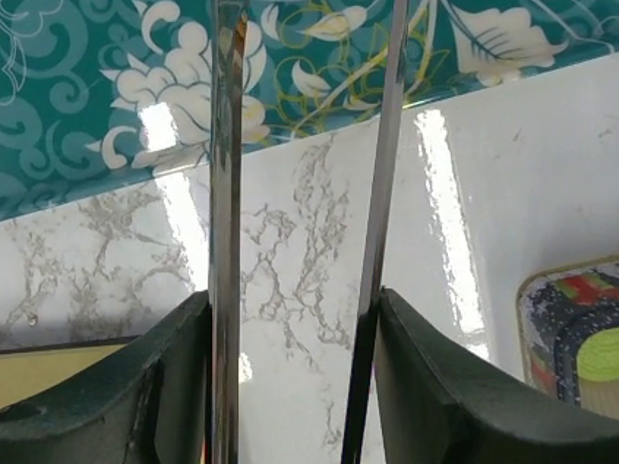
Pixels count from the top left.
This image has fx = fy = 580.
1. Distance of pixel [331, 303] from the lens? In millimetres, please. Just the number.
263
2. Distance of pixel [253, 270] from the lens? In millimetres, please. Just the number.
258
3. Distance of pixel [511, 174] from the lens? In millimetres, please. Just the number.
248
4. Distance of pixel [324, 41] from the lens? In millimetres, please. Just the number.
227
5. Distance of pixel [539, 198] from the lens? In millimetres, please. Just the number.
252
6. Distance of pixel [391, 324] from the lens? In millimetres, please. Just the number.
120
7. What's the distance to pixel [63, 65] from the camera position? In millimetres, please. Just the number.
226
